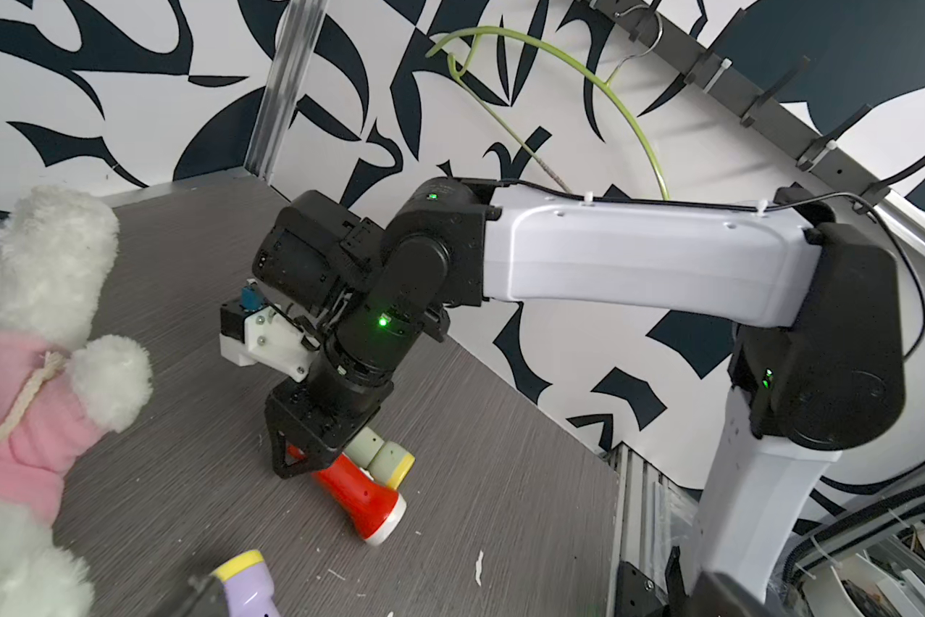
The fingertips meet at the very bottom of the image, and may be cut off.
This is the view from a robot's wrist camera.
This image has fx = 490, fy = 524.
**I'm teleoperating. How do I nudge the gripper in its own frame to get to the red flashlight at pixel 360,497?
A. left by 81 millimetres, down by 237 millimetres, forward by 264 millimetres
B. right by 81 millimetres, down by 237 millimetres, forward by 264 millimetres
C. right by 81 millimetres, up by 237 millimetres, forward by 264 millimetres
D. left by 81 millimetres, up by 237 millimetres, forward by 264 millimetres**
A

